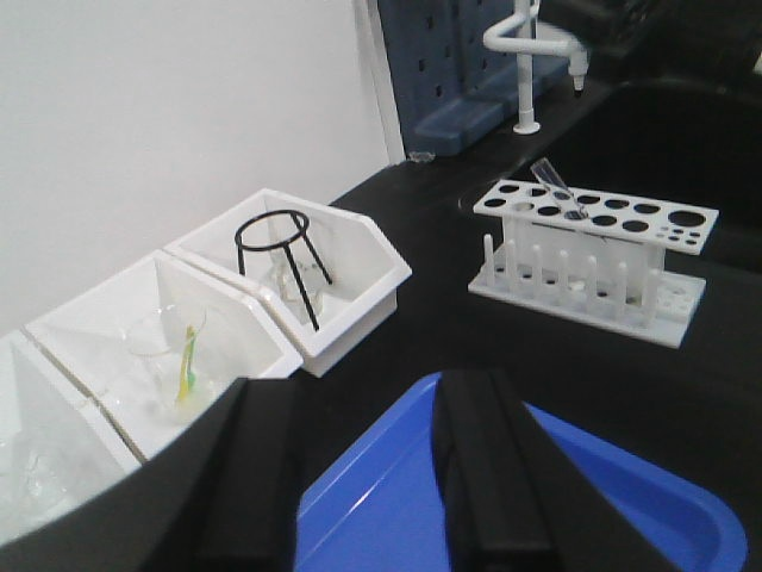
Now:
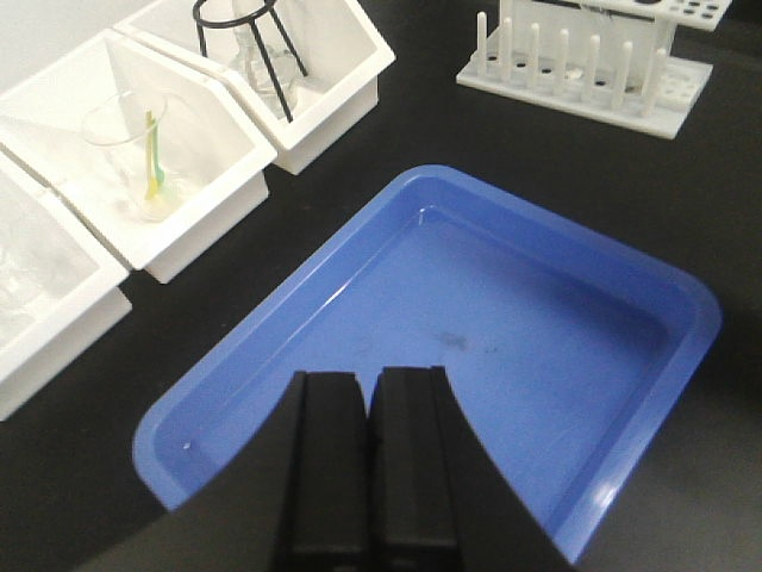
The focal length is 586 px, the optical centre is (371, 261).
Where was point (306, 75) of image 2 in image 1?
[331, 283]
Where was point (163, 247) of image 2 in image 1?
hidden
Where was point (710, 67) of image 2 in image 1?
[703, 281]
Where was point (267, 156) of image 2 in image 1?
[294, 363]
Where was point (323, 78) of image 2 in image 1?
[346, 286]
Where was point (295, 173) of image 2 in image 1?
[319, 376]
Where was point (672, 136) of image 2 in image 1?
[676, 346]
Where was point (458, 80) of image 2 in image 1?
[470, 289]
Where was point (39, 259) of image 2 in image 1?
[68, 464]
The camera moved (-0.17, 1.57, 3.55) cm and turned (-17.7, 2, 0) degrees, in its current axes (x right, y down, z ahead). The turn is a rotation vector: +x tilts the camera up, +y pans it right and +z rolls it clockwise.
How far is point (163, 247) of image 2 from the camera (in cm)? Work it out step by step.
Same point in image 1: hidden, so can't triangulate
Depth ≈ 46.6 cm
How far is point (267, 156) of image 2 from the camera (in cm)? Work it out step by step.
Same point in image 1: (294, 363)
Lens distortion: small
Corrected for the turn = (294, 363) rotated by (17.7, -2, 0) degrees = (273, 180)
Disparity in y = 180 - 156 = 24 px
Pixels from centre = 180 - 261 = -81 px
Depth = (focal length * move down - pixels from centre * move ahead) / disparity = (586 * 1.57 - (-81) * 3.55) / 24 = (920.02 - (-287.55)) / 24 = 1207.57 / 24 = 50.3 cm
